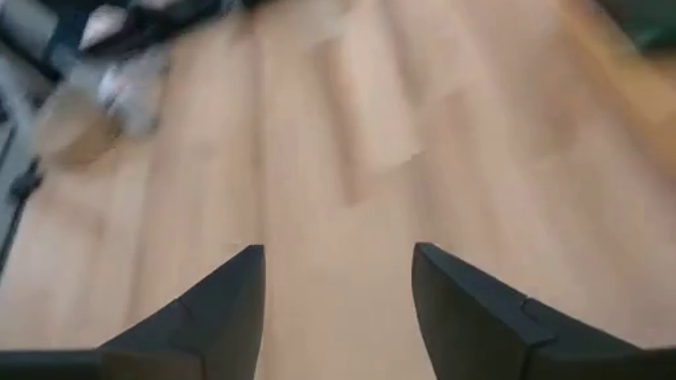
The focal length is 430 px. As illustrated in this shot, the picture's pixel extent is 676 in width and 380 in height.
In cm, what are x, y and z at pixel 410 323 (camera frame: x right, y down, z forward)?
(4.5, 8.3, 27.2)

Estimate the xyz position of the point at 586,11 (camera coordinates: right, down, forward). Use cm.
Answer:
(17.3, -12.5, 31.1)

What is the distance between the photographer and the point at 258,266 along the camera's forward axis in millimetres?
89

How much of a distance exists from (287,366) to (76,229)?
0.303m

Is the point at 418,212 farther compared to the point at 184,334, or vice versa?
the point at 418,212

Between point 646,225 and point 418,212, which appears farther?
point 418,212

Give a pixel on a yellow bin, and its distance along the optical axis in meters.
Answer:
(664, 66), 0.294 meters

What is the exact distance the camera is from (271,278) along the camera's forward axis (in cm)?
32.4

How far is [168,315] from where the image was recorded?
0.065 m

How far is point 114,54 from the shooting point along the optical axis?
58.4 cm

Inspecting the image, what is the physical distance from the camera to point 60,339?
0.368 m

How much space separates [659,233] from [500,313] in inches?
9.24

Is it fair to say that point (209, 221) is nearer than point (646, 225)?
No

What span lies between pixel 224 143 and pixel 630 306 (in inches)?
13.48

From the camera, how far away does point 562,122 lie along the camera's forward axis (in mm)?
306

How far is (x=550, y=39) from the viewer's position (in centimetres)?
34.5

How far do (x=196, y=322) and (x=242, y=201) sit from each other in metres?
0.316

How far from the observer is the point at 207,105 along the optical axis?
465 mm

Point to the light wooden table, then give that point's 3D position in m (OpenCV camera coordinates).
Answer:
(385,146), at (0.037, -0.035, 0.349)
